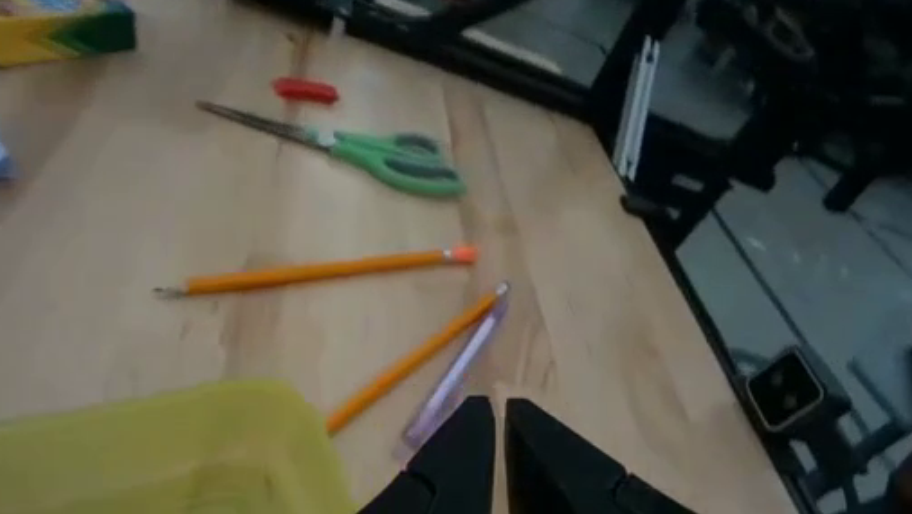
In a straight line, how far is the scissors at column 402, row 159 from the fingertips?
35.6cm.
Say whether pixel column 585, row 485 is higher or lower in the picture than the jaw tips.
Lower.
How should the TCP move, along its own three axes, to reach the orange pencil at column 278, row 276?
Left 10.2cm; down 2.4cm; forward 20.1cm.
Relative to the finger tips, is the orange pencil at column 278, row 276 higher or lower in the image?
Higher.
